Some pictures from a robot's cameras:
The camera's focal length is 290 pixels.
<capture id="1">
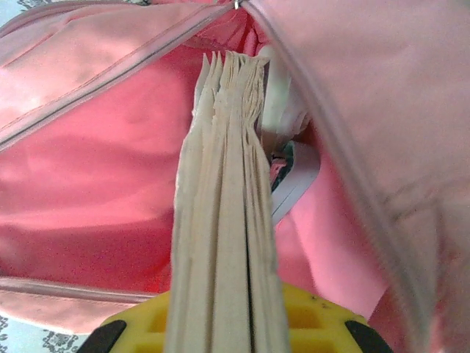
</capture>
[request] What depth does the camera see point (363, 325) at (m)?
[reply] 0.061 meters
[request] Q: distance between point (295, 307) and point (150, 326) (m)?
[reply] 0.035 meters
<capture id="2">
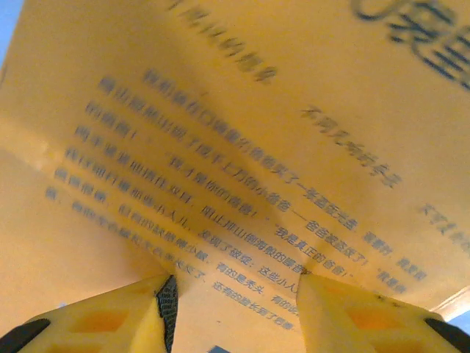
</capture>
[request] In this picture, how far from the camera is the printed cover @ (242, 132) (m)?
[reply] 0.078 meters
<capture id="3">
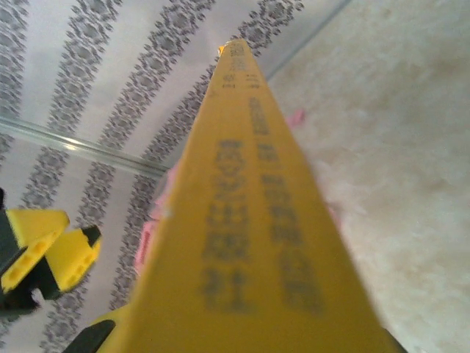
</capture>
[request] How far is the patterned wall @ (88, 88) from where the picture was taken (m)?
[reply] 0.691 meters
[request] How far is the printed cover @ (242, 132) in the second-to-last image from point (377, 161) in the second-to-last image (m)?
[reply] 0.039 meters
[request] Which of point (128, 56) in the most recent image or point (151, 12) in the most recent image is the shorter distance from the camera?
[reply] point (151, 12) in the most recent image
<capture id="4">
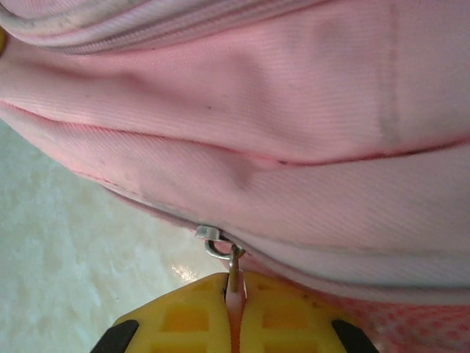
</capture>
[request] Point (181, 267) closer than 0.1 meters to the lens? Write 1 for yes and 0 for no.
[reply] 0
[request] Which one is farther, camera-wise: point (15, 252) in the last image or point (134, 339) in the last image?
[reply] point (15, 252) in the last image
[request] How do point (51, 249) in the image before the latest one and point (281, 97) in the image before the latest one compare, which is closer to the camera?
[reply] point (51, 249) in the image before the latest one
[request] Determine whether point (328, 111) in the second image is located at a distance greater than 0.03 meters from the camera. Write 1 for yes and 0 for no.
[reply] 1
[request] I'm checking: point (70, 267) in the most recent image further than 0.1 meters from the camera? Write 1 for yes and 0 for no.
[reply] 1
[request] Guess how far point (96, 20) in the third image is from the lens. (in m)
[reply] 0.545 meters
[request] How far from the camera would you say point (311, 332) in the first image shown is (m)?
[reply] 0.060 meters
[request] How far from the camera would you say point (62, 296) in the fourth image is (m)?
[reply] 0.199 meters
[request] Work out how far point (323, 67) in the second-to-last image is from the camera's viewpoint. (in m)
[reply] 0.480 meters
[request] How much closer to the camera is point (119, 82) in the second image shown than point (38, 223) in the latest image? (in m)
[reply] 0.148 meters
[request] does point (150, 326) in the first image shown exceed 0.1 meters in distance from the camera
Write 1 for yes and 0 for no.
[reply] 0
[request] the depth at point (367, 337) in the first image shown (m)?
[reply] 0.057 meters
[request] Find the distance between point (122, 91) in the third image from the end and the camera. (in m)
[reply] 0.076 meters
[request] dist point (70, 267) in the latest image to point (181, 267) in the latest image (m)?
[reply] 0.094 meters
